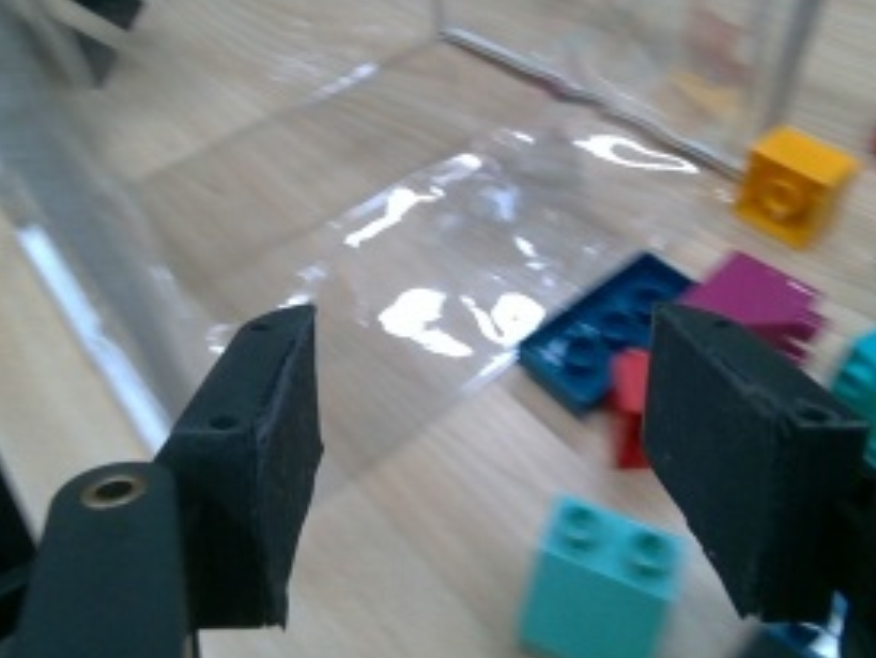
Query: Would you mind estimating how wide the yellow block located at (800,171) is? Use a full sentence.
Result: The true width of the yellow block located at (800,171) is 3.3 centimeters.
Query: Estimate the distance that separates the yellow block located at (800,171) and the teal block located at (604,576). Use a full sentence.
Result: Taking depth into account, the yellow block located at (800,171) and the teal block located at (604,576) are 16.2 centimeters apart.
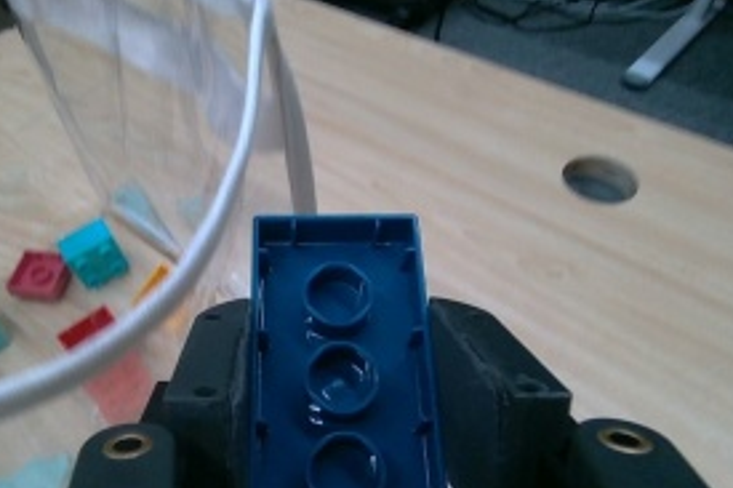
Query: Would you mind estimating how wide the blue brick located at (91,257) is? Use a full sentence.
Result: The true width of the blue brick located at (91,257) is 3.1 centimeters.
